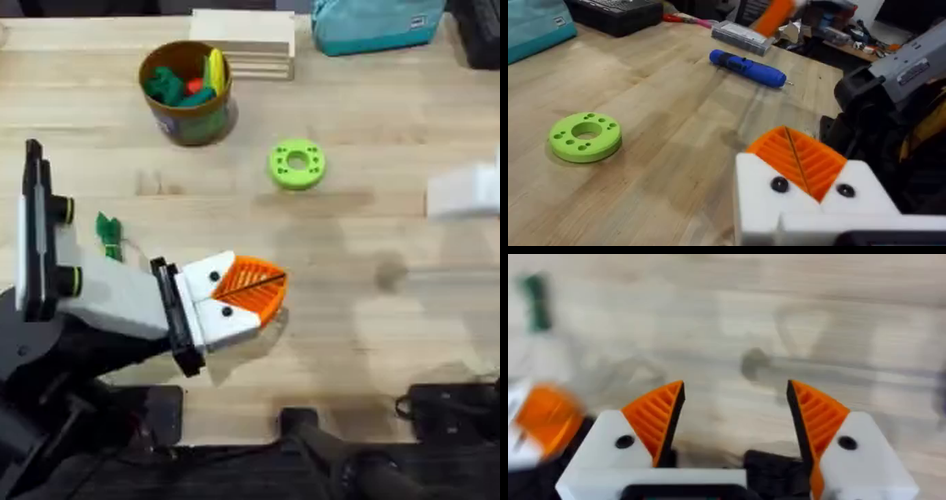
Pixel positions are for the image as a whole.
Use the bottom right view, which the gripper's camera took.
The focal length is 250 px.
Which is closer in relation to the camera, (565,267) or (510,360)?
(565,267)

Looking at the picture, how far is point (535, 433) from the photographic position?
0.279 metres

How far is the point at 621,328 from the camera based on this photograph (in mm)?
426

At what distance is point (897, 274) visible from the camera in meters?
0.312

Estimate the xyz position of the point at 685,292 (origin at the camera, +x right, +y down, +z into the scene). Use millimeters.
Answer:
(-68, -125, 385)

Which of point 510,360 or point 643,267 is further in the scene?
point 510,360

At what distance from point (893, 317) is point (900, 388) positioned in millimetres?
96

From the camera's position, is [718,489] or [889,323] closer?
[718,489]

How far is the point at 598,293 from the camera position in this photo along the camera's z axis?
0.424 metres

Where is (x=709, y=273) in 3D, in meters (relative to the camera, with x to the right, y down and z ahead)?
(-0.030, -0.148, 0.370)

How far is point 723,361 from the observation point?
1.289ft

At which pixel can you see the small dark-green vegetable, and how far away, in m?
[536,291], 0.447 m

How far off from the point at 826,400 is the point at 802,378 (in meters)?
0.219

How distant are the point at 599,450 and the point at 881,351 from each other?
349 mm

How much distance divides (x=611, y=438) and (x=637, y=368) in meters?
0.332

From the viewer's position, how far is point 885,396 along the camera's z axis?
0.346 m

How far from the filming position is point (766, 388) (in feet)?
1.266

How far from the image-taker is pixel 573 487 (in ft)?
0.320
